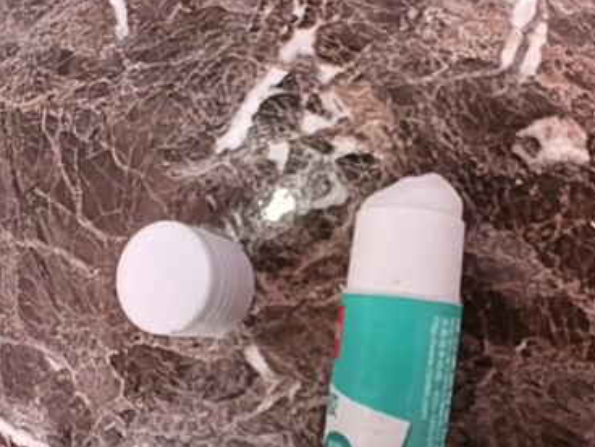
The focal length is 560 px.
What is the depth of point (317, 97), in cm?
12.9
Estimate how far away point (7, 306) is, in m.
0.144
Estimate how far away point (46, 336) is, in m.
0.139
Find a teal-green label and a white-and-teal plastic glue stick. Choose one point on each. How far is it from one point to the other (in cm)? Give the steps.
Teal-green label: pixel (398, 342), depth ≈ 9.4 cm
White-and-teal plastic glue stick: pixel (401, 298), depth ≈ 9.5 cm
Gap across the image ≈ 0.7 cm
Depth gap = 9.5 - 9.4 = 0.1 cm
Distance = √(gap across the image² + depth gap²) = √(0.7² + 0.1²) = 0.7 cm
